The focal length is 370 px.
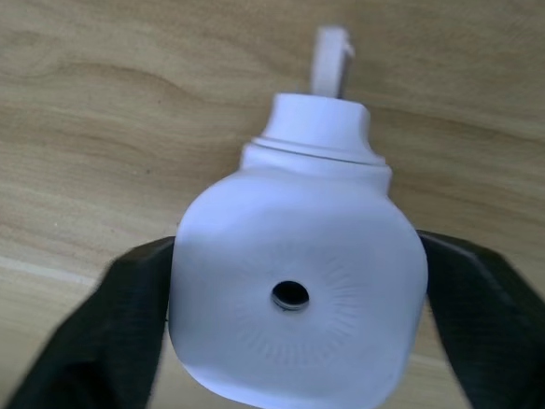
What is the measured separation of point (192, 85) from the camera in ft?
0.38

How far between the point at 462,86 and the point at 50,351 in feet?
0.39

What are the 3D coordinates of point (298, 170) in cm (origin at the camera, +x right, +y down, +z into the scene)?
(0.6, -0.8, 8.2)

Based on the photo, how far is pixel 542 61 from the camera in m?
0.10

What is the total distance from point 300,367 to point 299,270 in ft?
0.08

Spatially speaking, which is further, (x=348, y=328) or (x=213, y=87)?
(x=213, y=87)

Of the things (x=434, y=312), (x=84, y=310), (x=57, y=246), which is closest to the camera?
(x=84, y=310)

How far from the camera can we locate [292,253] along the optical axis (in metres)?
0.08

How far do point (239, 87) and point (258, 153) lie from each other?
3.7 cm

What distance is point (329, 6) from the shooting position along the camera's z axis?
103 mm

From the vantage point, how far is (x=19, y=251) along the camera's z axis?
14.1 centimetres

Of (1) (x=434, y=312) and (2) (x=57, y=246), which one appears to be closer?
(1) (x=434, y=312)

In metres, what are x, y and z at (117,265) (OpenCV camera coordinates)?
(-0.033, 0.013, 0.076)

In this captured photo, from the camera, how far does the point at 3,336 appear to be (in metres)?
0.16

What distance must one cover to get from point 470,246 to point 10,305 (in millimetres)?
174

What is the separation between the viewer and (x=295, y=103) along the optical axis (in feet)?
0.28

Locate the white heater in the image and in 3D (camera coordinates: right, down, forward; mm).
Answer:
(299, 303), at (6, 23, 84)

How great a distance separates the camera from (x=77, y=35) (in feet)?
0.38
